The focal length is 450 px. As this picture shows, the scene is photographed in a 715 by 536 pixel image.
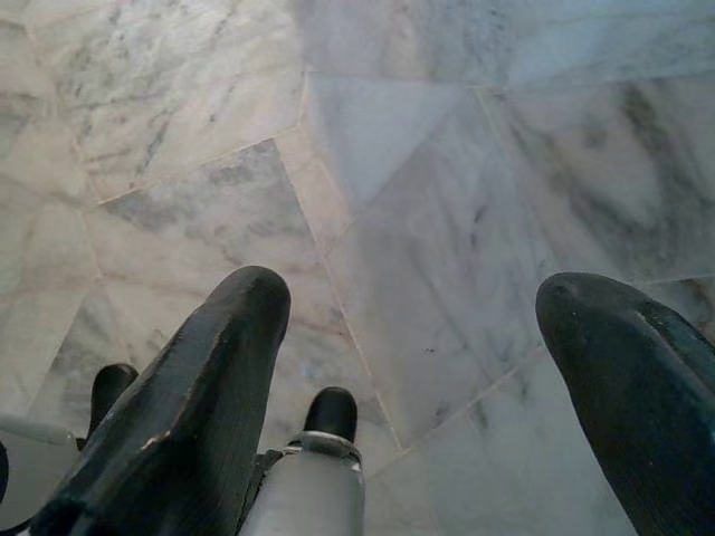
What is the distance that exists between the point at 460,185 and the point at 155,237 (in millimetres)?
467

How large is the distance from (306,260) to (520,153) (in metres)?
0.364

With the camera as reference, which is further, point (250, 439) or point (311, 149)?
point (311, 149)

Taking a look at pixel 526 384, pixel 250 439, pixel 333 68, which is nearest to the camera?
pixel 250 439

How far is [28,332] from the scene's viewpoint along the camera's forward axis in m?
0.662

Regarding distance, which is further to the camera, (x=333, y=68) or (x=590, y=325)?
(x=333, y=68)

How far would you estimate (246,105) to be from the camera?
706mm

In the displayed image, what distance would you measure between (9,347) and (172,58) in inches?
19.85

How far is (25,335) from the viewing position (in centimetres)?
66.2

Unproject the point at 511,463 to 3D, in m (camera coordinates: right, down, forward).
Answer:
(0.215, 0.282, 0.635)

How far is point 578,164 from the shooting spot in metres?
0.687

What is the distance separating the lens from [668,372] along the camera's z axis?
0.062m

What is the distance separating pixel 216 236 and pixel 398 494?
17.92 inches

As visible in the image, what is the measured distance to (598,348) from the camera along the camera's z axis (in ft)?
0.256

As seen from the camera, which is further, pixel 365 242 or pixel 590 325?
pixel 365 242

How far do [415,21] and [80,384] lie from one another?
0.752 meters

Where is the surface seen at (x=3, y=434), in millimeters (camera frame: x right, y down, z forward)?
(-271, 131, 345)

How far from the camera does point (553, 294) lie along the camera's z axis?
9.5cm

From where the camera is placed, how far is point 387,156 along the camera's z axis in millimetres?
690

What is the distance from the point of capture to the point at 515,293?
2.177 feet

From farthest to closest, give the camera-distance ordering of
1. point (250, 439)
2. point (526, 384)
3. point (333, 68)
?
point (333, 68), point (526, 384), point (250, 439)

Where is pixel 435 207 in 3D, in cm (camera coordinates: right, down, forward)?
(11.6, -8.5, 68.0)

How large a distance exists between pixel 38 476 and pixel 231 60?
0.614 meters
